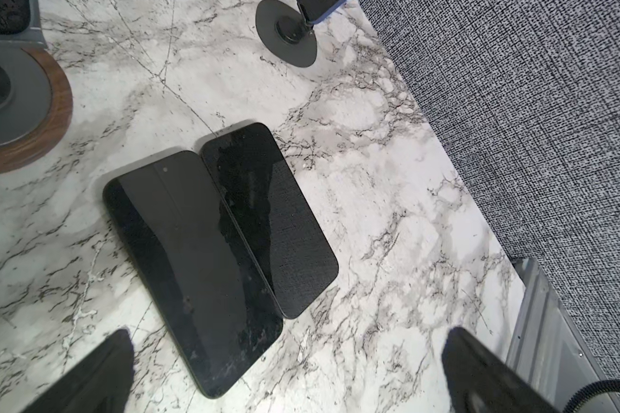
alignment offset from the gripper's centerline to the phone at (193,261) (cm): 6.2 left, then 6.3 down
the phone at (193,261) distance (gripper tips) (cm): 13.7
